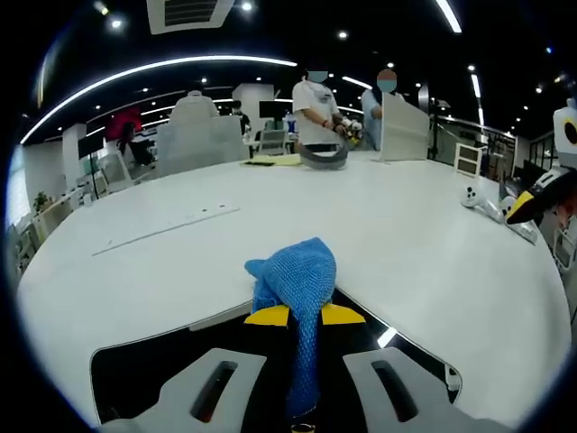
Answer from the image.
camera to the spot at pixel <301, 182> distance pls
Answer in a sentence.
The depth of the spot at pixel <301, 182> is 45.8 centimeters.
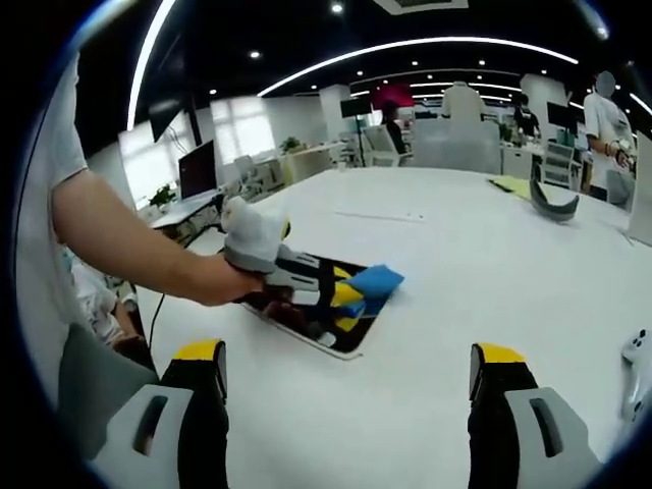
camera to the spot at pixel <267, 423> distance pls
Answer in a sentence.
The depth of the spot at pixel <267, 423> is 16.0 centimeters.
